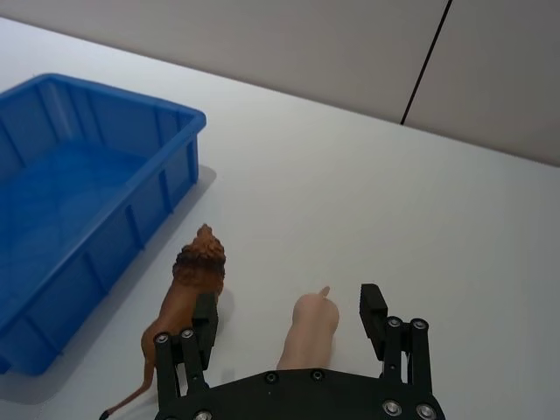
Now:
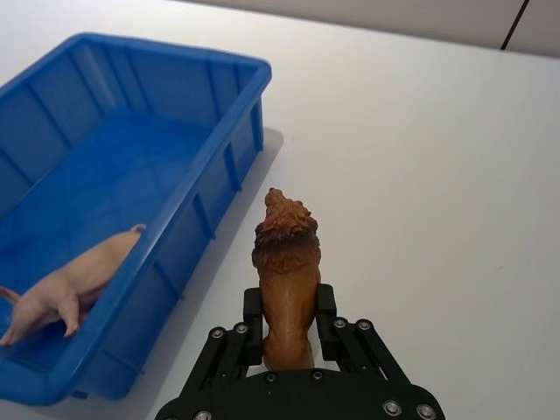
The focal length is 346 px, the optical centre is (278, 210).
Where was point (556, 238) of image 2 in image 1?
[417, 264]
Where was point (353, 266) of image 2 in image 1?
[257, 278]
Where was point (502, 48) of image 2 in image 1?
[401, 123]
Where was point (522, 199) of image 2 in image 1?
[398, 235]
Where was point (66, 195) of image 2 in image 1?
[13, 207]
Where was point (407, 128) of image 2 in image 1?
[318, 175]
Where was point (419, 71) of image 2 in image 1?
[335, 133]
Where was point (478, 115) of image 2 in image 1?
[375, 170]
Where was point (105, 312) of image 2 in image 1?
[37, 283]
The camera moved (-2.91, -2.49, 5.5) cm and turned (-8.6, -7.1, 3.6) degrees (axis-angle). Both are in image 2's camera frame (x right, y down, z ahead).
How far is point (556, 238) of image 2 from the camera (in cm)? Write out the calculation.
Match in image 1: (417, 264)
Lens distortion: small
Without the rotation = (417, 264) rotated by (8.6, 7.1, -3.6) degrees = (470, 203)
Disparity in x = 470 - 556 = -86 px
Pixels from centre = 470 - 278 = 192 px
Depth = (focal length * move right - pixels from centre * move ahead) / disparity = (346 * (-2.91) - 192 * 5.5) / (-86) = (-1006.86 - 1056) / (-86) = -2062.86 / (-86) = 24.0 cm
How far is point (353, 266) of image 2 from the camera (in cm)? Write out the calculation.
Match in image 1: (257, 278)
Lens distortion: small
Without the rotation = (257, 278) rotated by (8.6, 7.1, -3.6) degrees = (303, 225)
Disparity in x = 303 - 353 = -50 px
Pixels from centre = 303 - 278 = 25 px
Depth = (focal length * move right - pixels from centre * move ahead) / disparity = (346 * (-2.91) - 25 * 5.5) / (-50) = (-1006.86 - 137.5) / (-50) = -1144.36 / (-50) = 22.9 cm
